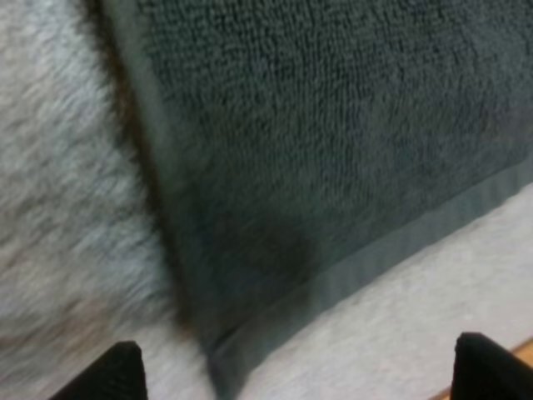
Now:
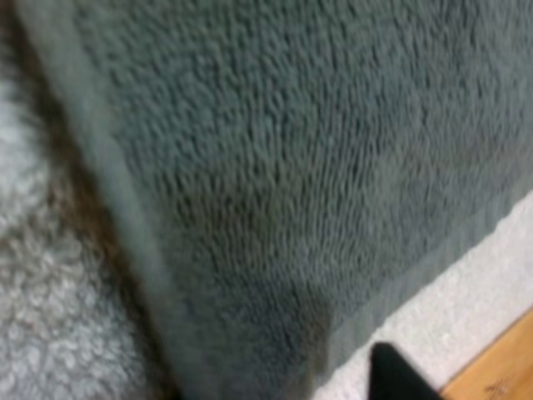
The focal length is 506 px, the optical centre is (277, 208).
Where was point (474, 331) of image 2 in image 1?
[503, 320]
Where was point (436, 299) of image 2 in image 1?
[451, 271]
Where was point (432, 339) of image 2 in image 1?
[453, 315]
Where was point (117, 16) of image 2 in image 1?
out of view
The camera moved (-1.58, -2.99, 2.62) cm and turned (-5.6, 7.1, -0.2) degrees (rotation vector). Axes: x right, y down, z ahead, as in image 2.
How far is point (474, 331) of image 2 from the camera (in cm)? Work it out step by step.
Same point in image 1: (503, 320)
Lens distortion: small
Corrected for the turn = (503, 320) rotated by (5.6, -7.1, 0.2) degrees = (428, 266)
Disparity in y = 266 - 331 = -65 px
Pixels from centre = 266 - 208 = 58 px
Depth = (focal length · move down - pixels from centre · move ahead) / disparity = (506 · (-2.99) - 58 · 2.62) / (-65) = (-1512.94 - 151.96) / (-65) = -1664.9 / (-65) = 25.6 cm
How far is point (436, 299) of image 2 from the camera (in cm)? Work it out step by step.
Same point in image 1: (451, 271)
Lens distortion: small
Corrected for the turn = (451, 271) rotated by (5.6, -7.1, 0.2) degrees = (382, 220)
Disparity in y = 220 - 299 = -79 px
Pixels from centre = 220 - 208 = 12 px
Depth = (focal length · move down - pixels from centre · move ahead) / disparity = (506 · (-2.99) - 12 · 2.62) / (-79) = (-1512.94 - 31.44) / (-79) = -1544.38 / (-79) = 19.5 cm
